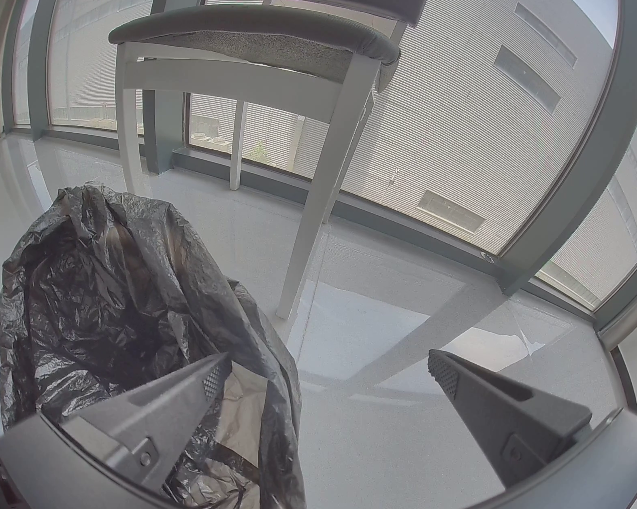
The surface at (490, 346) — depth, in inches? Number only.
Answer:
19.1
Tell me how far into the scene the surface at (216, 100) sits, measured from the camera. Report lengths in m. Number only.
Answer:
0.591
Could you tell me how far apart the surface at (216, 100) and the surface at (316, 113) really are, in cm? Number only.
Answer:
68.0
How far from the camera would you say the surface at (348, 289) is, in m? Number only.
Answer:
0.513
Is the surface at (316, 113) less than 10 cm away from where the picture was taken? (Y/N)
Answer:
N
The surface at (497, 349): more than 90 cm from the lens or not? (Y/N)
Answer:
N
